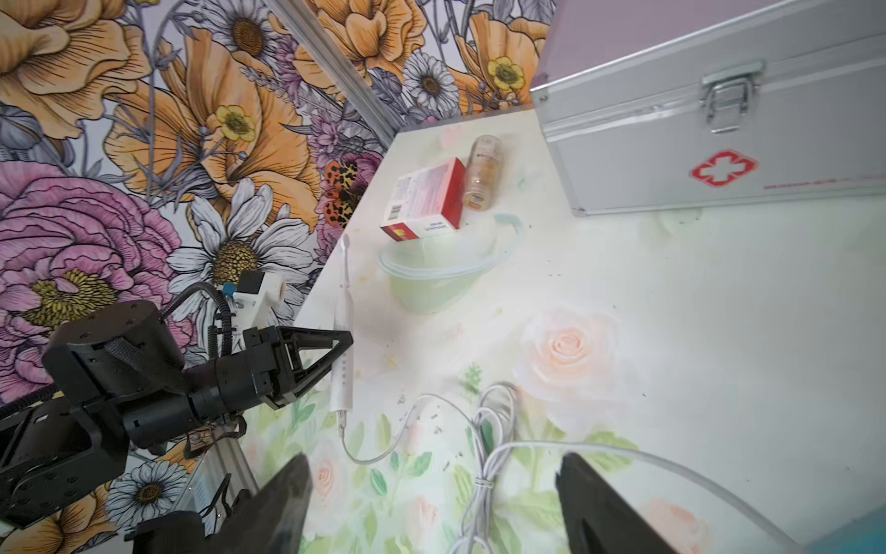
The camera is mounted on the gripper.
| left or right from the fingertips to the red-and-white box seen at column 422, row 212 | left |
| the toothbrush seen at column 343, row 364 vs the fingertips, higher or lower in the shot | higher |
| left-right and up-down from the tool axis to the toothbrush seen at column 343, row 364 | left 109 millimeters, then down 146 millimeters |
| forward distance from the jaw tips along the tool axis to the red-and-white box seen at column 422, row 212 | 414 millimeters |
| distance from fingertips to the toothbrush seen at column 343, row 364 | 289 millimeters |
